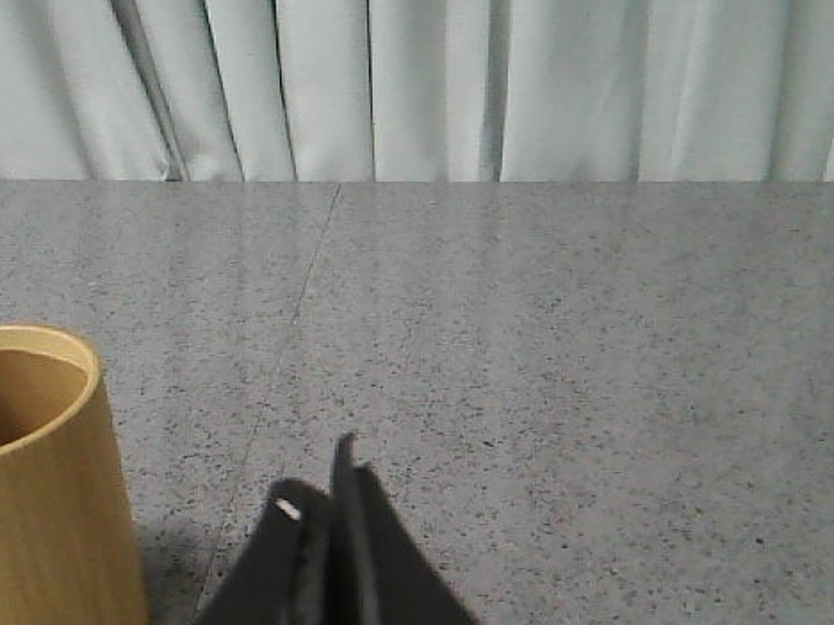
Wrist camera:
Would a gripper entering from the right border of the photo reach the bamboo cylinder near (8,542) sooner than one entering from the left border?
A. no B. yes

A. no

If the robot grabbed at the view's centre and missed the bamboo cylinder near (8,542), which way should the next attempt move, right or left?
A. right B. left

B. left

